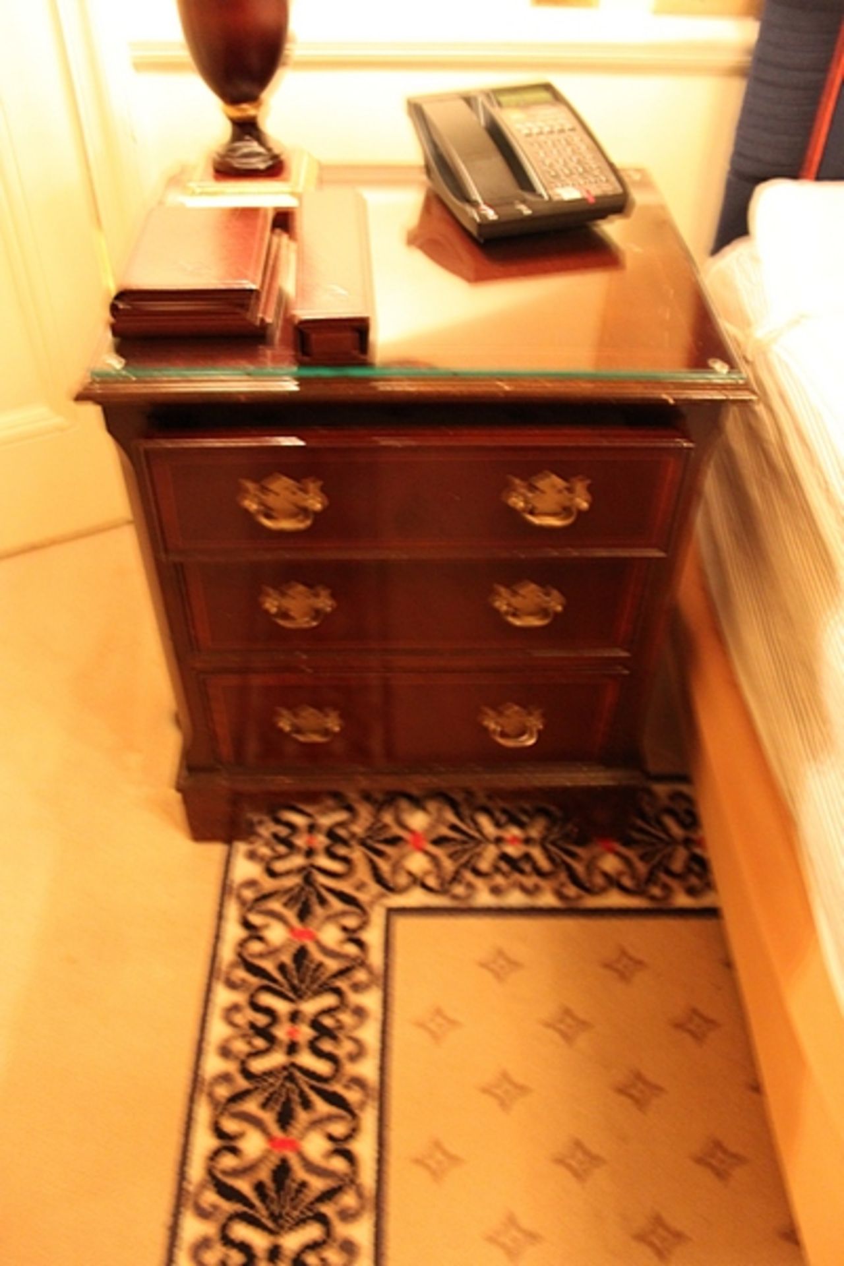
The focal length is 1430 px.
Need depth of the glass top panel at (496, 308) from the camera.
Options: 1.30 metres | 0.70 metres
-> 1.30 metres
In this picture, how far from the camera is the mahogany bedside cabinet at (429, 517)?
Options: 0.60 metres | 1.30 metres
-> 1.30 metres
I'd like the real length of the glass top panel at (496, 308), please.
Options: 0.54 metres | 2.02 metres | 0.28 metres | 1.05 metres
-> 0.54 metres
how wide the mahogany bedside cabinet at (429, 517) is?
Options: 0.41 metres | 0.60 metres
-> 0.60 metres
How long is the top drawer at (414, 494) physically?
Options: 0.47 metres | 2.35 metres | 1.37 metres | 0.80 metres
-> 0.47 metres
